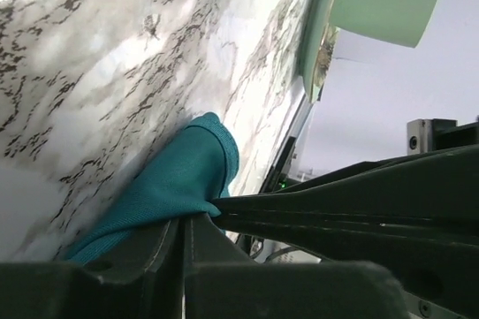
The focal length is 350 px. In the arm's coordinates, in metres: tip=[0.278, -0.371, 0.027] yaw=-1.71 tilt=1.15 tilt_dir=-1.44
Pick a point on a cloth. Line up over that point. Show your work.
Cloth: pixel (191, 173)
Where the gripper would land: (161, 194)
Gap right in the picture ≈ -0.004 m
Gap up in the picture ≈ 0.021 m
Picture right, in the arm's axes = (cos(yaw), sin(yaw)) = (cos(-1.71), sin(-1.71)) = (-0.139, -0.990)
Picture up, in the arm's axes = (-sin(yaw), cos(yaw)) = (0.990, -0.139)
Move = gap right × picture right + gap up × picture up = -0.004 × (-0.139, -0.990) + 0.021 × (0.990, -0.139) = (0.021, 0.001) m
Goal = tip + move = (0.278, -0.371) + (0.021, 0.001) = (0.299, -0.370) m
Length of the move = √(0.021² + 0.001²) = 0.021 m
Lined up to begin with (within 0.02 m)? 0.021 ≥ 0.02, so no
